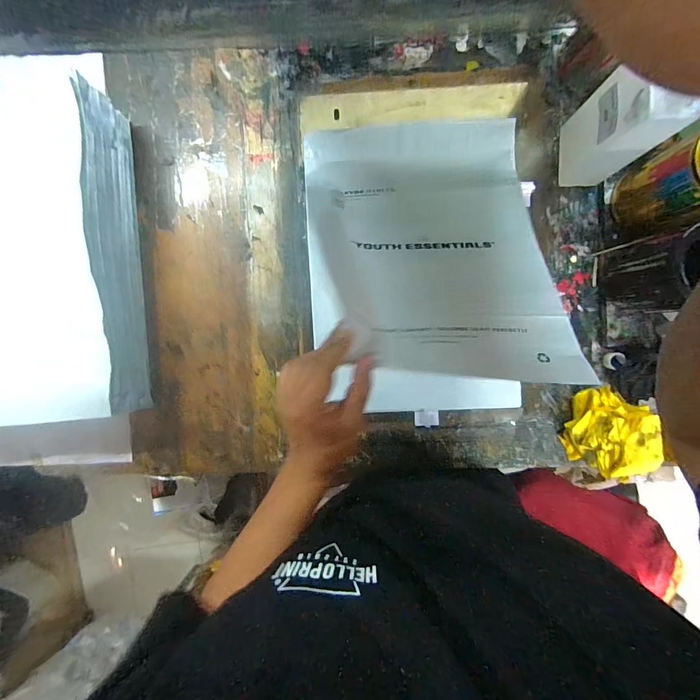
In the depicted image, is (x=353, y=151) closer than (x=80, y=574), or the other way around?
(x=353, y=151)

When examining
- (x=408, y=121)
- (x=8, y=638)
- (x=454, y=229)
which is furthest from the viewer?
(x=8, y=638)

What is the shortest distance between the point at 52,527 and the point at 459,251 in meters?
1.895

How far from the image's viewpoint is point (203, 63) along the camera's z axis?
605mm

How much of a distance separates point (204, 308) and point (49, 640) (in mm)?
1843

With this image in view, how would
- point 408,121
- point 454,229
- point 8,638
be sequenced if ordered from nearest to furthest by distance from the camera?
point 454,229 → point 408,121 → point 8,638

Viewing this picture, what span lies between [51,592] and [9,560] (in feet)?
0.731

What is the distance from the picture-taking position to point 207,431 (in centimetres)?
64.5

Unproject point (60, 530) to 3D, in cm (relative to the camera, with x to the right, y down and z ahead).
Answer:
(-119.2, 74.5, 149.5)

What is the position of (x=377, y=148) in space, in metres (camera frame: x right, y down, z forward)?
(0.046, -0.334, 0.602)

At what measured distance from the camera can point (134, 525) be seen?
151.4cm

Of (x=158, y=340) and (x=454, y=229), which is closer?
(x=454, y=229)

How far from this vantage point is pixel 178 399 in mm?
639

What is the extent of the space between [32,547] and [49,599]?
25.2cm

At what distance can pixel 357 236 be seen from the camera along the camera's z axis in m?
0.533

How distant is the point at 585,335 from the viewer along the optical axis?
596mm

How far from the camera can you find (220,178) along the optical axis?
615 mm

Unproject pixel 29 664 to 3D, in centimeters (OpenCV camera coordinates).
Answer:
(-128.9, 126.3, 145.8)

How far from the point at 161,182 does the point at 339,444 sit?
561 mm

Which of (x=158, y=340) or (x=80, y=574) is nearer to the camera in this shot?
(x=158, y=340)

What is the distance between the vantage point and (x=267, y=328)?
62.5 cm

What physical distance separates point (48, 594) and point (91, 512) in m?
0.383

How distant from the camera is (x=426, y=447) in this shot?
0.627 m
